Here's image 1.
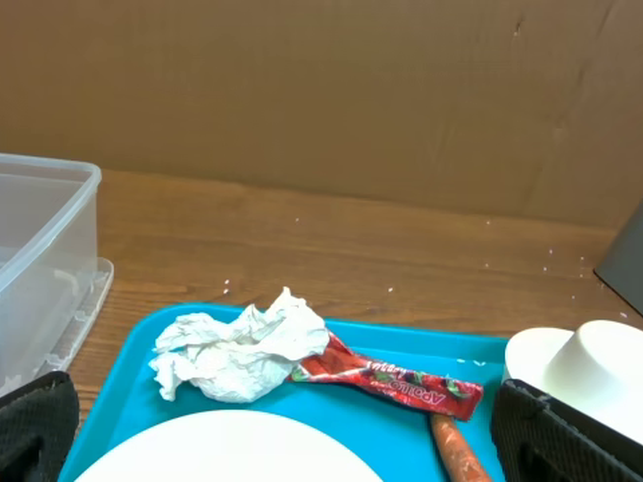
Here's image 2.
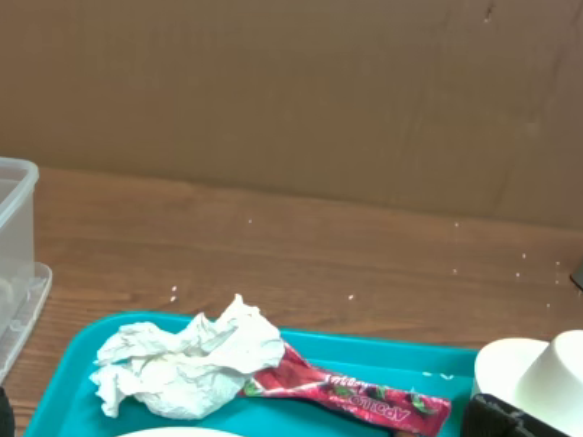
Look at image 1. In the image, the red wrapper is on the right.
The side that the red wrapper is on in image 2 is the right.
